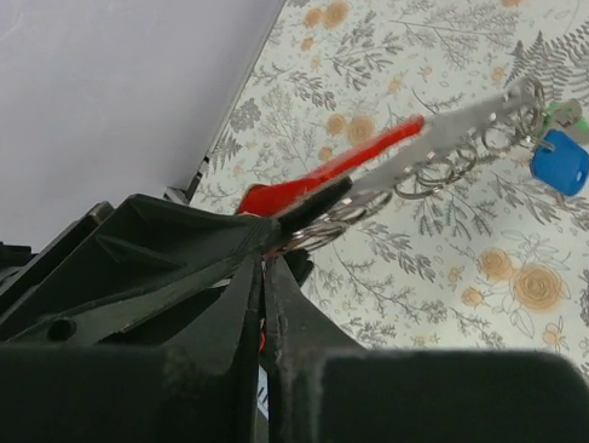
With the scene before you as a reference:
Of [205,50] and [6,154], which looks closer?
[6,154]

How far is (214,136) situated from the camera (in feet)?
2.571

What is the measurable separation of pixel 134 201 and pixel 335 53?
494 millimetres

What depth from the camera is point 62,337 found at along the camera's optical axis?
15.6 centimetres

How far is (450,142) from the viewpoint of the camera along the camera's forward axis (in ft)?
0.574

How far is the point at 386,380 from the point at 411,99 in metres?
0.541

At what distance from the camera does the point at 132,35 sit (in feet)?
2.161

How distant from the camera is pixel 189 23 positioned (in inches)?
27.69

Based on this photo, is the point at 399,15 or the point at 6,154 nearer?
the point at 399,15

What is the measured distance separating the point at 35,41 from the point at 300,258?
590 mm

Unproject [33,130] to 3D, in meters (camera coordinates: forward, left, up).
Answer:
(0.639, 0.368, 0.129)

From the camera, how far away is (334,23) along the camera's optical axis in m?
0.632

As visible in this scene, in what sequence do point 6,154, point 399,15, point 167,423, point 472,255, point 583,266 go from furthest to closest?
point 6,154 → point 399,15 → point 472,255 → point 583,266 → point 167,423

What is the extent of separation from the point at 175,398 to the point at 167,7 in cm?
73.7

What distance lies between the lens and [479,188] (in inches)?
18.69

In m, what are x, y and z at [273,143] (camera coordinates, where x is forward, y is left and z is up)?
(0.671, 0.030, 0.111)

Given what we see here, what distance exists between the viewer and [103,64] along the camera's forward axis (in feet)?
2.149
